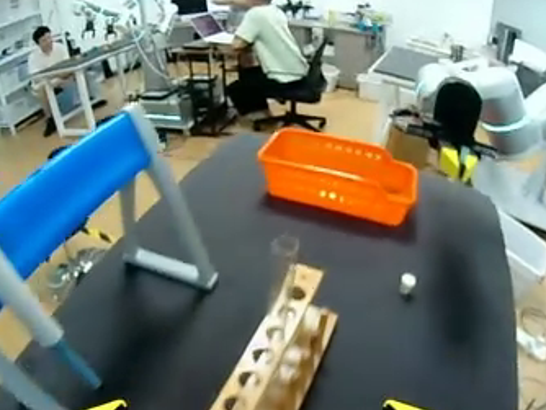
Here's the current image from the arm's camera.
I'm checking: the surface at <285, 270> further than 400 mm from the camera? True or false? false
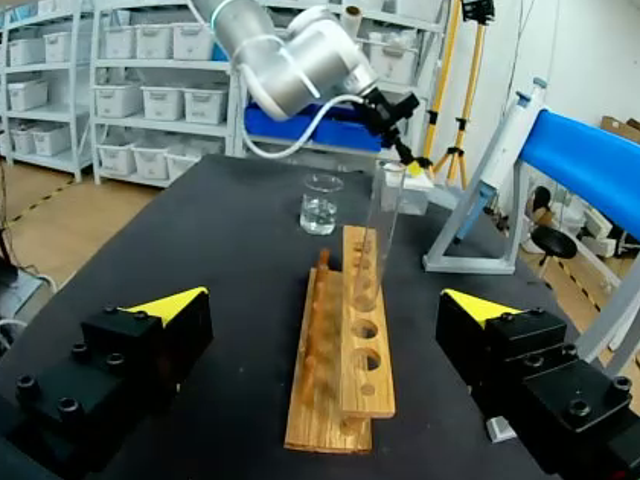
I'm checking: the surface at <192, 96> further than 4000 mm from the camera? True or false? false
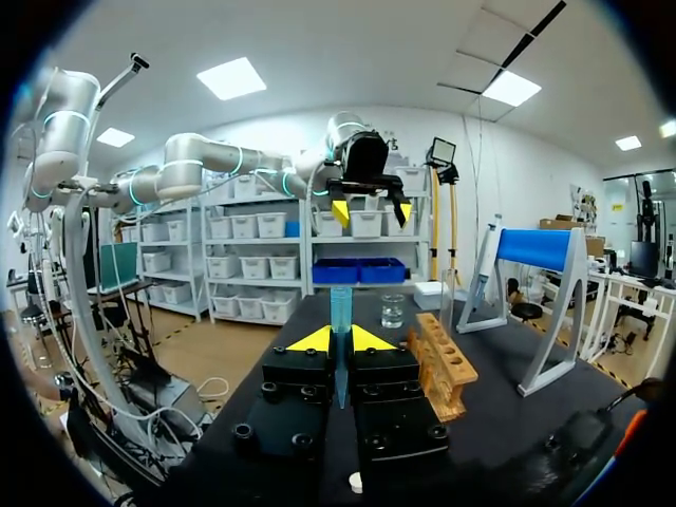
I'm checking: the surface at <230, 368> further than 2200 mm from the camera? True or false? false
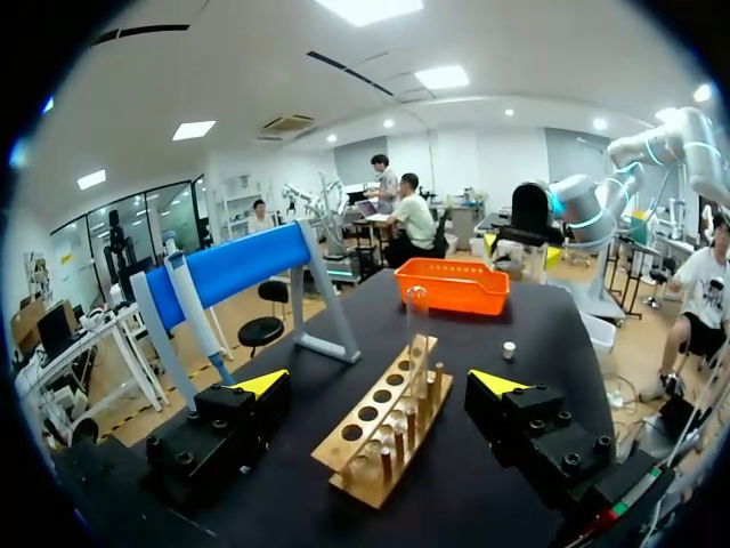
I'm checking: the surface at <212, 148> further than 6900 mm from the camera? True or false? false
